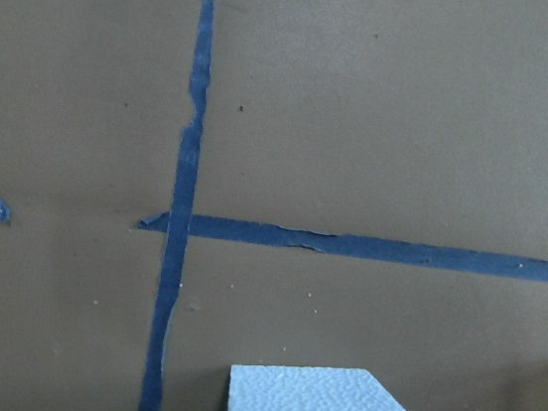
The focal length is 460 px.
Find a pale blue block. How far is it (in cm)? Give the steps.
Location: (271, 397)
Edge pixels: (229, 397), (392, 397)
Size in the image = 392 - 229 = 163 px
Physical size ~ 6.0 cm
Depth = focal length * physical size / size in the image = 460 * 6.0 / 163 = 16.9 cm
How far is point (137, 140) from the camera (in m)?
0.216
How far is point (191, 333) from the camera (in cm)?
20.5
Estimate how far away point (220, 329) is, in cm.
20.5
